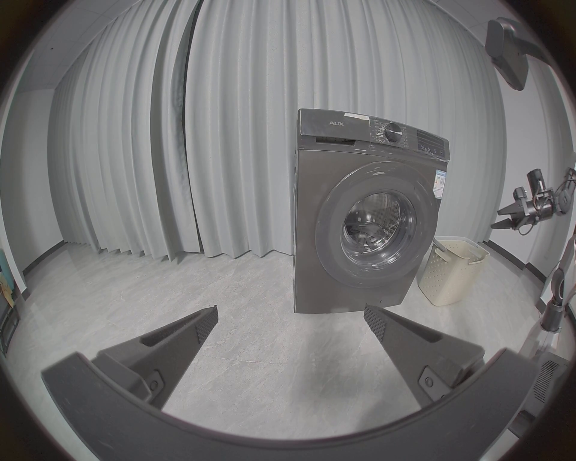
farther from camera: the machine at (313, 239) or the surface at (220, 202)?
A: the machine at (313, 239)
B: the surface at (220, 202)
B
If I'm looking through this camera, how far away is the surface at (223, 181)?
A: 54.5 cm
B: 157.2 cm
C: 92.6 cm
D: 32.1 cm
C
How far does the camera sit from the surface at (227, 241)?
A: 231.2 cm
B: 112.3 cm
B
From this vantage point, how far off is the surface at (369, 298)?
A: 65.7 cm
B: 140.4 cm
A
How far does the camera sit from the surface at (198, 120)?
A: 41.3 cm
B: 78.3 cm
B
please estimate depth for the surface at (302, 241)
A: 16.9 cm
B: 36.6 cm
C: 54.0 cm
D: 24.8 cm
C
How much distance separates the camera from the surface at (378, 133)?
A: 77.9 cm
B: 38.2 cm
B
